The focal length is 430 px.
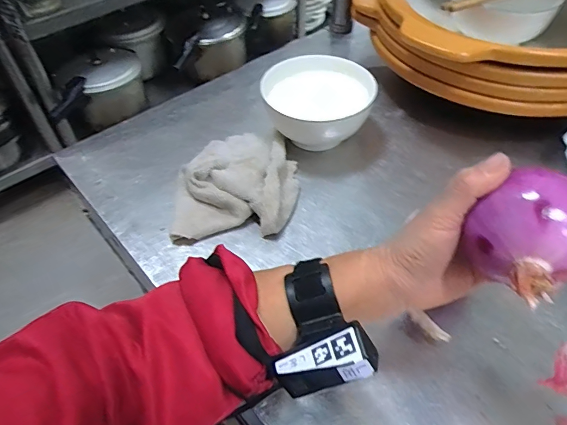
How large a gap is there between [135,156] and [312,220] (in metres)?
0.243

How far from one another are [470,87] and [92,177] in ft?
1.551

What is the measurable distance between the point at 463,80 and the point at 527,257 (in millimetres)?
339

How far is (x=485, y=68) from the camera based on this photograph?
50.3cm

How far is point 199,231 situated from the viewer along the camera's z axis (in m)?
0.456

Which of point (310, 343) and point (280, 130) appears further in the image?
point (280, 130)

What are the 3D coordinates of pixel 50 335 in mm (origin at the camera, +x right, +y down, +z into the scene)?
(-162, 86, 303)

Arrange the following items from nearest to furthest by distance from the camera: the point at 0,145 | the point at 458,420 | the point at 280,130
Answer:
the point at 458,420, the point at 280,130, the point at 0,145

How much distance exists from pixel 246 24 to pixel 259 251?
1.471 metres

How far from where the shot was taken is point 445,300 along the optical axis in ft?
1.076

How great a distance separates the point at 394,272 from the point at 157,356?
177 mm

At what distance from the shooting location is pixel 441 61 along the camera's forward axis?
50.6 centimetres

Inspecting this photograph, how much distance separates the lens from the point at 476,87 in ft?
1.739

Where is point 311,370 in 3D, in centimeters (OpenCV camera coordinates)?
(1.9, 10.7, 29.4)

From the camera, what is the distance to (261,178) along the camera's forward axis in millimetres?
478

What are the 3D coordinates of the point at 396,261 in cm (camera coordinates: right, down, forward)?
(8.0, 3.5, 30.6)

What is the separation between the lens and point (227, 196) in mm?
466

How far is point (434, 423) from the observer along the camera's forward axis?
33.7 centimetres

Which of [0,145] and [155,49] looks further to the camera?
[155,49]

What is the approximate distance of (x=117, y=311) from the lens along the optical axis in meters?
0.337

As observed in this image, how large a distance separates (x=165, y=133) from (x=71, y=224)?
116.4cm

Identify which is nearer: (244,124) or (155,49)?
(244,124)

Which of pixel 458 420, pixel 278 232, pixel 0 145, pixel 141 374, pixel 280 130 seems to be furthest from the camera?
pixel 0 145
